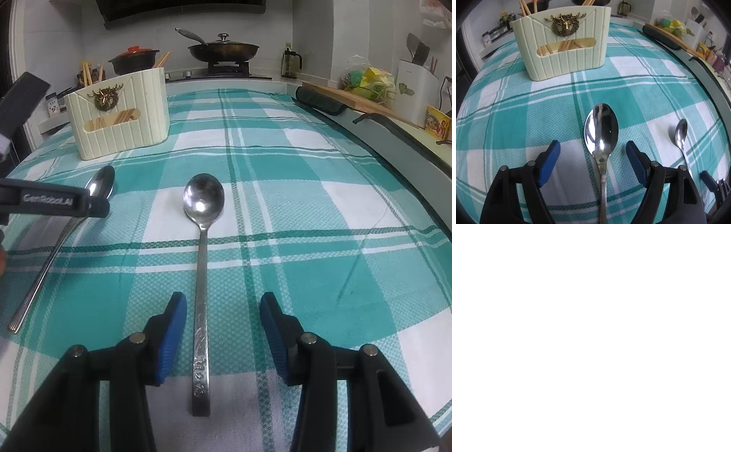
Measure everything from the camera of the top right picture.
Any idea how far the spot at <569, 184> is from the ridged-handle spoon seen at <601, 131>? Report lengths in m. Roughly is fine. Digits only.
0.07
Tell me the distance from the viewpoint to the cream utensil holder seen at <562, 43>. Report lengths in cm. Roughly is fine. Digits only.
13
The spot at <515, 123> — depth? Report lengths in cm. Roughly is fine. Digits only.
13
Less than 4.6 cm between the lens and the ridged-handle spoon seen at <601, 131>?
No.
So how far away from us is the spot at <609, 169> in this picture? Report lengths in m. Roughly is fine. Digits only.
0.10
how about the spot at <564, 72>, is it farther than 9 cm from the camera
Yes.
